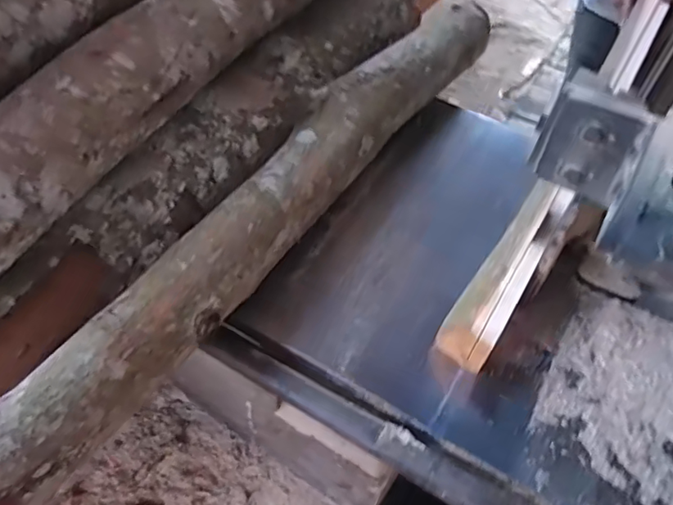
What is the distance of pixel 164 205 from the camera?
80.9 cm

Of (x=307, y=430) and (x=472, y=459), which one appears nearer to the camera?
(x=472, y=459)

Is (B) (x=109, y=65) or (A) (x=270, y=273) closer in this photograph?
(B) (x=109, y=65)

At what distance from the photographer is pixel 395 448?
70.8 centimetres

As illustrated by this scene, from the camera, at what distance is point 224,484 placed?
1.351m

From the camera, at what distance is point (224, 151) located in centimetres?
88.6

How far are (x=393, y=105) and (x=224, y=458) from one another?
0.964m

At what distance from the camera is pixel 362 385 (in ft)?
2.485

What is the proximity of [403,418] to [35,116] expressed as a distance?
0.583 m

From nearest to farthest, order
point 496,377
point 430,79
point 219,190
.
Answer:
point 496,377 → point 219,190 → point 430,79

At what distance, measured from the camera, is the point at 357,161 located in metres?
0.922

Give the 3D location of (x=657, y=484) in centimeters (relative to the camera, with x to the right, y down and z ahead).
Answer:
(40.7, 29.5, 69.0)

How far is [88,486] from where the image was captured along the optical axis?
1322 mm

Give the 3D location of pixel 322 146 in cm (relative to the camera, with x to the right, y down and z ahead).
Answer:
(-2.3, -16.2, 87.4)

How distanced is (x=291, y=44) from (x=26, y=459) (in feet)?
2.524

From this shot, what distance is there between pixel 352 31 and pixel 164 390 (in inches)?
38.29

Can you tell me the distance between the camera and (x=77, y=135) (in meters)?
0.668

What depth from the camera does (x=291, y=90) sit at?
0.975 metres

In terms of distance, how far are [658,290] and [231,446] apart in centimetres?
103.1

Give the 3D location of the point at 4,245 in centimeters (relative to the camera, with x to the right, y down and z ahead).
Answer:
(-37.8, -0.8, 62.2)

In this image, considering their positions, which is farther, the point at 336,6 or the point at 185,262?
the point at 336,6

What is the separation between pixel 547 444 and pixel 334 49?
0.767 meters

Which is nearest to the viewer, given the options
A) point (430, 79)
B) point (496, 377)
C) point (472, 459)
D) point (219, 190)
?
point (472, 459)
